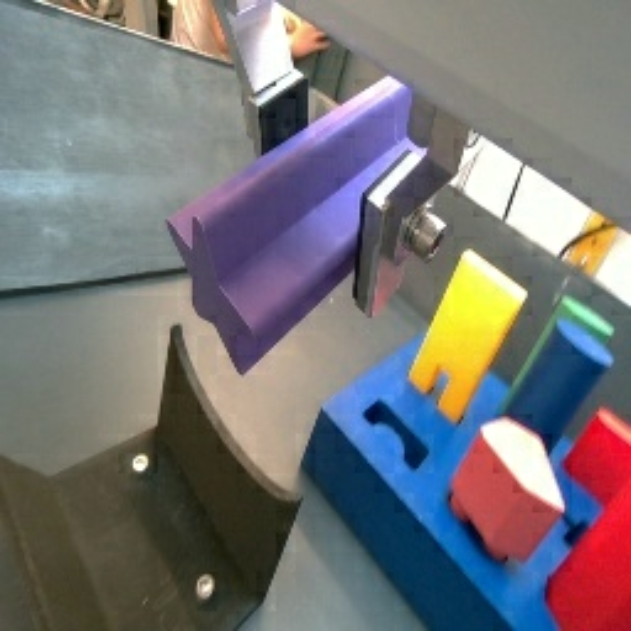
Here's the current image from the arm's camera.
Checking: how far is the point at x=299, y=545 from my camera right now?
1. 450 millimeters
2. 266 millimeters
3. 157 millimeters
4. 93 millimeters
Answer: 2
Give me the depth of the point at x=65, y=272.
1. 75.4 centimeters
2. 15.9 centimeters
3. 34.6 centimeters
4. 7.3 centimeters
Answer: 3
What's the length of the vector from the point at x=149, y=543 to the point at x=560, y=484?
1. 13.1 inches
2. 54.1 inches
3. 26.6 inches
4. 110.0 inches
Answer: 1
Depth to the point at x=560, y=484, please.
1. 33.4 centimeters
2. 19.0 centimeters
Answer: 1
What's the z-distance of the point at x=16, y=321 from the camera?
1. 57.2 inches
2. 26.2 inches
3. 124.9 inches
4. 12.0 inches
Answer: 4
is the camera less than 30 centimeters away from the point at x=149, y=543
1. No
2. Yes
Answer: 2
